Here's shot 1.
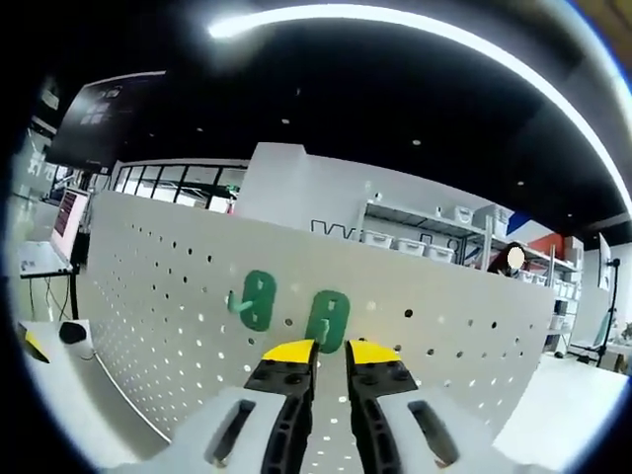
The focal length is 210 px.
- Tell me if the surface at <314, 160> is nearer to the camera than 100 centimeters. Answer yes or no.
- no
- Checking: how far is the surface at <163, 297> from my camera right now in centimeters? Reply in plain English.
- The z-distance from the camera to the surface at <163, 297> is 15.4 centimeters.
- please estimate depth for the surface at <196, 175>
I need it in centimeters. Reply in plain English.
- The estimated depth of the surface at <196, 175> from the camera is 372.1 centimeters.
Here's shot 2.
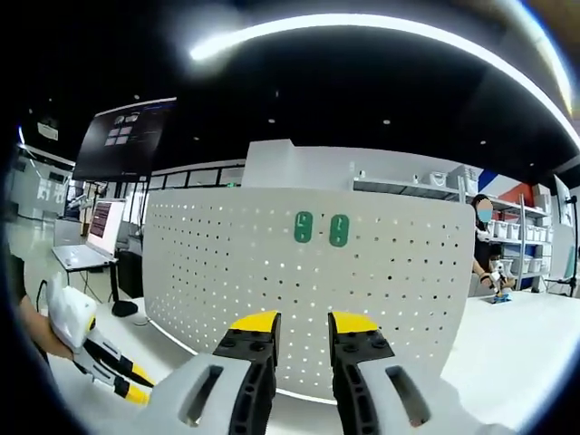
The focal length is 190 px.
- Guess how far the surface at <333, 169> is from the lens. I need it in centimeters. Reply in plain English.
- The surface at <333, 169> has a depth from the camera of 280.7 centimeters.
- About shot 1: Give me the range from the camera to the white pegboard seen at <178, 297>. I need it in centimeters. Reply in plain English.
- The depth of the white pegboard seen at <178, 297> is 15.1 centimeters.
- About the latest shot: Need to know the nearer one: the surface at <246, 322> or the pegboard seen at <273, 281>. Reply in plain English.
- Between the surface at <246, 322> and the pegboard seen at <273, 281>, the one more in the foreground is the surface at <246, 322>.
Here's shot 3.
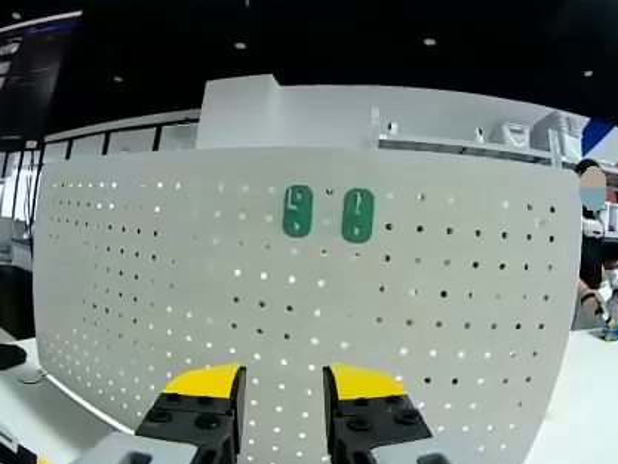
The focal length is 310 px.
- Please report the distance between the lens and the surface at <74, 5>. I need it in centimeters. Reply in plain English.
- The distance from the camera to the surface at <74, 5> is 157.2 centimeters.
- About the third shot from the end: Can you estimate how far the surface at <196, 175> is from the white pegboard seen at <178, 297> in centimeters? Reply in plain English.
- The vector from the white pegboard seen at <178, 297> to the surface at <196, 175> has a length of 469.3 centimeters.
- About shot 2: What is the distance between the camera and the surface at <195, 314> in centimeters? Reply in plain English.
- The surface at <195, 314> lies at roughly 31.7 centimeters from the camera.
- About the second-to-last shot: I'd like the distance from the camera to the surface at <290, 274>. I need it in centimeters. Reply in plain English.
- From the look of it, the surface at <290, 274> is 27.3 centimeters from the camera.
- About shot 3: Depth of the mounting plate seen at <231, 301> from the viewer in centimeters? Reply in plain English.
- The camera sees the mounting plate seen at <231, 301> at a depth of 28.0 centimeters.
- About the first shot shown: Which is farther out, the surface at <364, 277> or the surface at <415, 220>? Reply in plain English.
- As for the surface at <364, 277> and the surface at <415, 220>, the farther away is the surface at <415, 220>.
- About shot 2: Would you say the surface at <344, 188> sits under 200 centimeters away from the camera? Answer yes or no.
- no
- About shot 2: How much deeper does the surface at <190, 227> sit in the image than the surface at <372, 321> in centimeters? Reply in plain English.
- The surface at <190, 227> is farther from the camera than the surface at <372, 321> by 10.5 centimeters.
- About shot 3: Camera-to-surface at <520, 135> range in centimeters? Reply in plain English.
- Seen from the camera, the surface at <520, 135> lies at a depth of 204.9 centimeters.
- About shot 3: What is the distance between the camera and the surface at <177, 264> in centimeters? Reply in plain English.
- The distance from the camera to the surface at <177, 264> is 29.5 centimeters.
